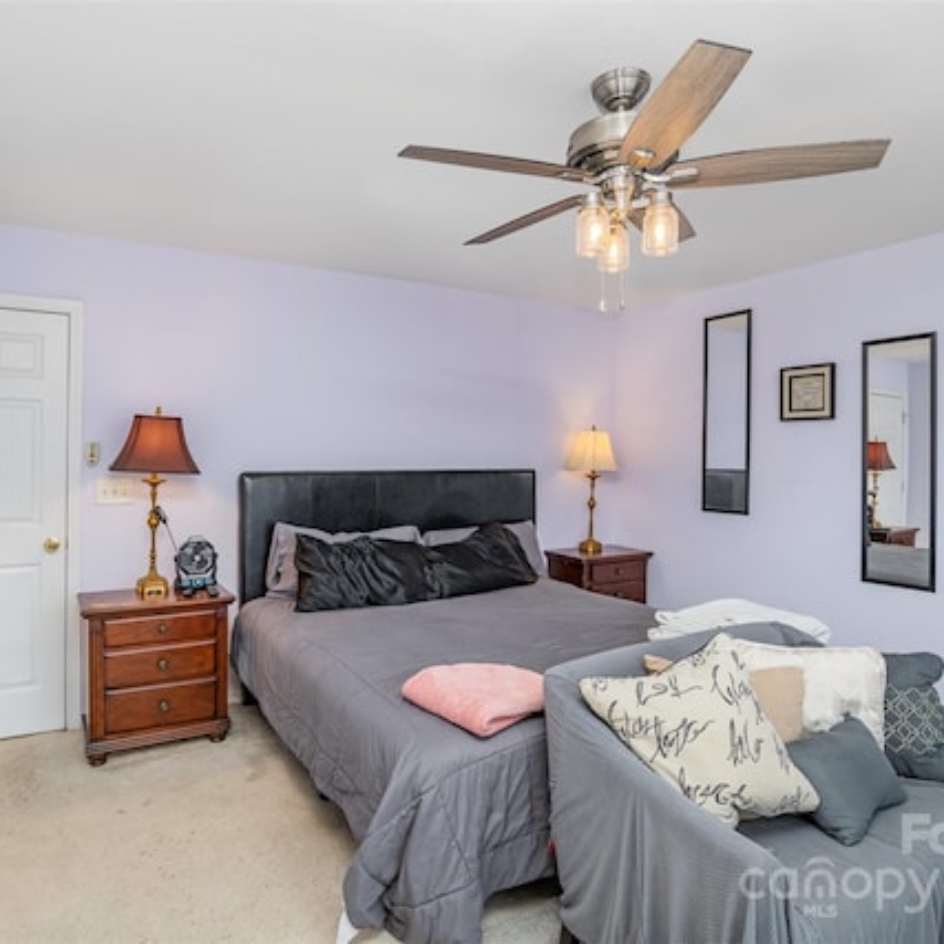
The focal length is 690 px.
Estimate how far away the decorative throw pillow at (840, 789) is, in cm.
172.5
